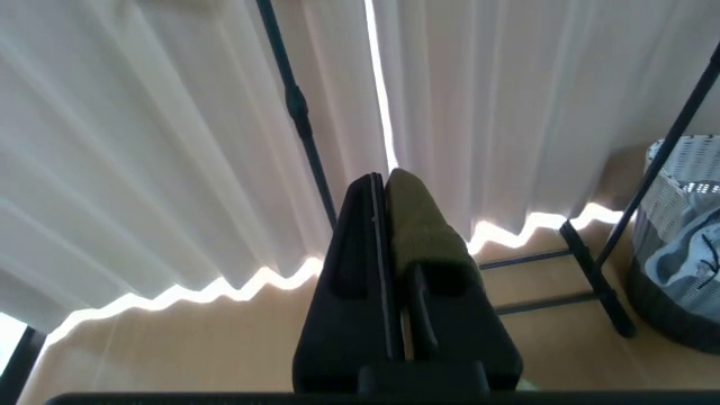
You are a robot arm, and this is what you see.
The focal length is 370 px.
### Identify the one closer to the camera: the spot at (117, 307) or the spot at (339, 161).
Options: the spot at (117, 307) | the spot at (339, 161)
the spot at (339, 161)

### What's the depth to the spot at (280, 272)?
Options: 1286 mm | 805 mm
1286 mm

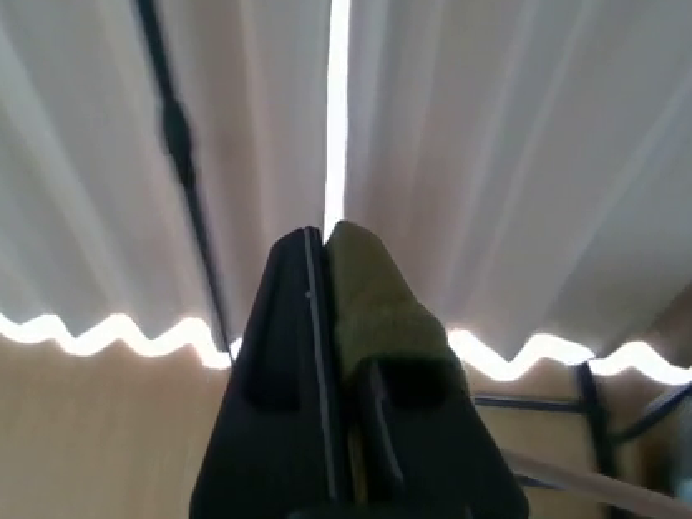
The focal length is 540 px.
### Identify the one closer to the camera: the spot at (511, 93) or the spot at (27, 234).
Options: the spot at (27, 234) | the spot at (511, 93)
the spot at (511, 93)

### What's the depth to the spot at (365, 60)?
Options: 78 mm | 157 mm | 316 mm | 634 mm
634 mm

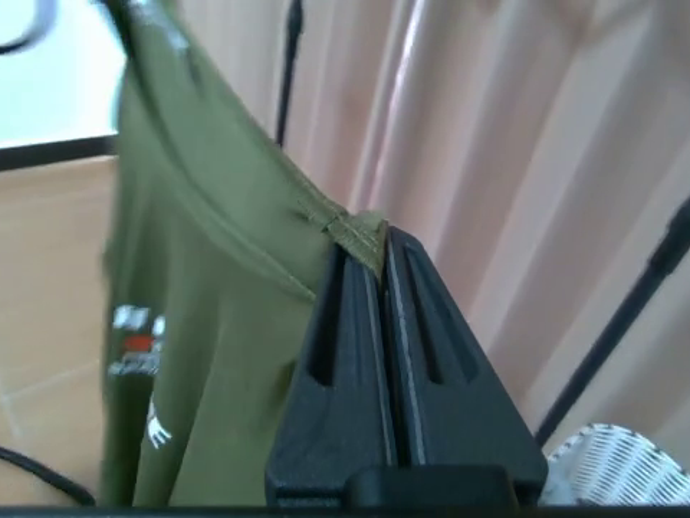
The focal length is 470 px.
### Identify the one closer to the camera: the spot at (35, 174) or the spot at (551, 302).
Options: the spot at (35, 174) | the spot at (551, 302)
the spot at (551, 302)

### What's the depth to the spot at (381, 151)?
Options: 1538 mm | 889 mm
889 mm

